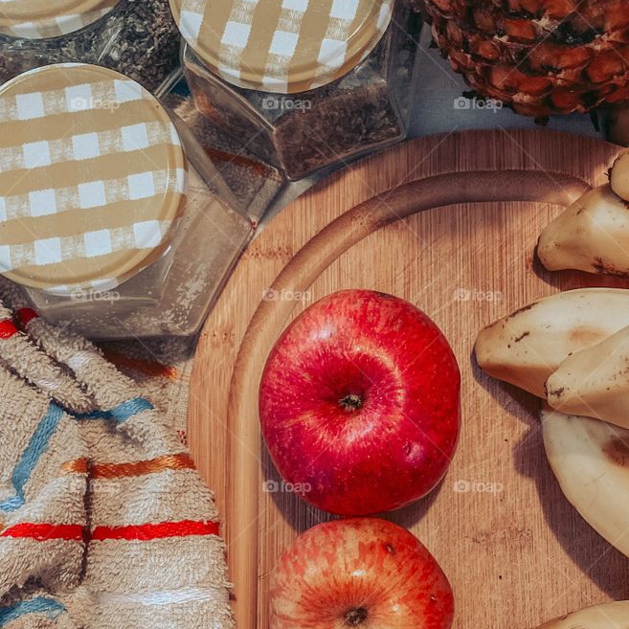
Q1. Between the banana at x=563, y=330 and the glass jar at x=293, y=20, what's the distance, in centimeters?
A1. 13.7cm.

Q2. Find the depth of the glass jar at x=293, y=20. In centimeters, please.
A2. 47.4cm.

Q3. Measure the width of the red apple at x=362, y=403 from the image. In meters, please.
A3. 0.078m.

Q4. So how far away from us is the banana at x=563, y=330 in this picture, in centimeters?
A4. 48.6cm.

